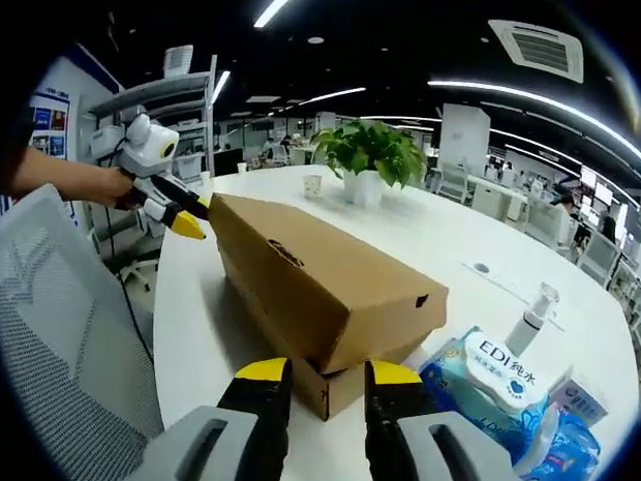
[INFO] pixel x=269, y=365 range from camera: 9 centimeters.
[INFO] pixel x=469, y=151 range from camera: 410 centimeters.
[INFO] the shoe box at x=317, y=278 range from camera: 10 centimeters.
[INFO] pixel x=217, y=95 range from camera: 421 centimeters.
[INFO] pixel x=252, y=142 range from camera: 602 centimeters.
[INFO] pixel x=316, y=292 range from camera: 10 centimeters.
